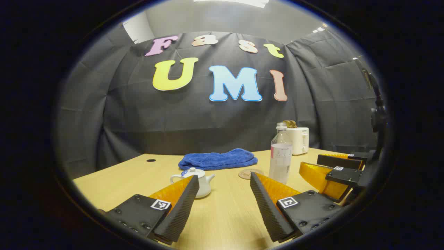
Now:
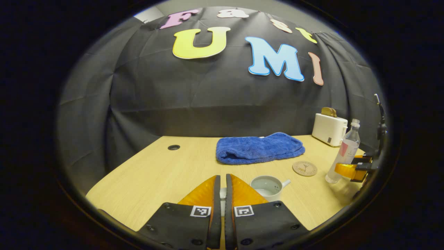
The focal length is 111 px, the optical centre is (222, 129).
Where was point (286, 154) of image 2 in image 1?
[236, 164]
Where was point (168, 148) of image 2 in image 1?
[146, 160]
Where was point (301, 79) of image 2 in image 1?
[259, 99]
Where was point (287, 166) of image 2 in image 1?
[234, 172]
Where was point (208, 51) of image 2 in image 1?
[178, 83]
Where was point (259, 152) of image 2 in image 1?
[211, 162]
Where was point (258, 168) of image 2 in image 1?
[208, 173]
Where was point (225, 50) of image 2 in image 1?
[193, 80]
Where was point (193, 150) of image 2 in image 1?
[165, 162]
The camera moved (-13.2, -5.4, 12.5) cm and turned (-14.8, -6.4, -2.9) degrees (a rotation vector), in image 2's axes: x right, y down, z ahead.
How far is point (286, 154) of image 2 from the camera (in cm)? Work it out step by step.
In image 1: (236, 164)
Lens distortion: too large to triangulate
Estimated depth ≈ 36.5 cm
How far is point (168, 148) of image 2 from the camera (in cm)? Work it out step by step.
In image 1: (146, 160)
Lens distortion: too large to triangulate
Estimated depth ≈ 47.0 cm
